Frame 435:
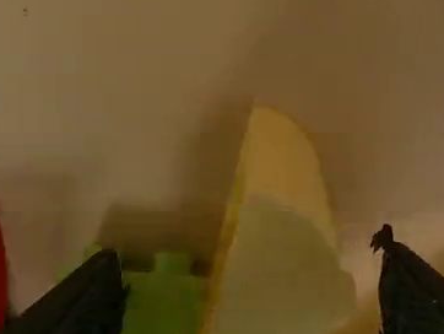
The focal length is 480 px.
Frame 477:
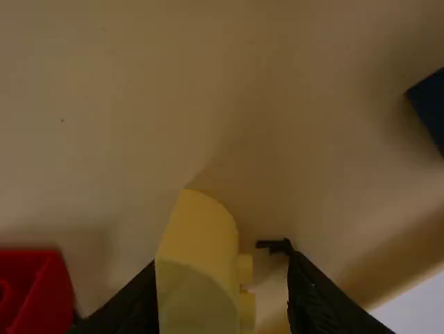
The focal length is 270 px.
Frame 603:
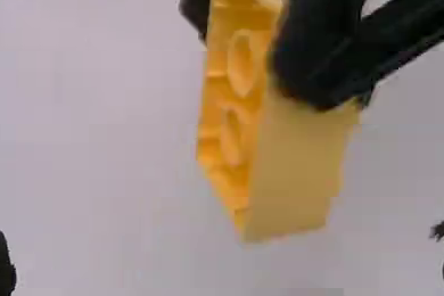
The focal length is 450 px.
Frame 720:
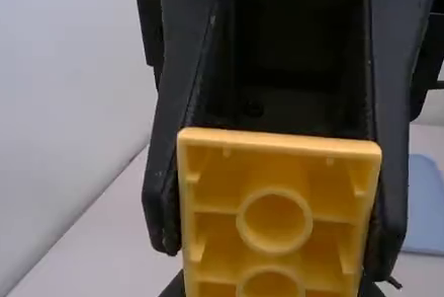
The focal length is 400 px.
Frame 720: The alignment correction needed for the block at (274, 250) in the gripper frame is 0.1 centimeters to the right and 2.4 centimeters up.
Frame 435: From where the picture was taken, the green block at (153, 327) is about 10.1 centimeters away.
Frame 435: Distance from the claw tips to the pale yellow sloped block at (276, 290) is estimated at 1.8 centimeters.
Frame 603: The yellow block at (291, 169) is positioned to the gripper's right.
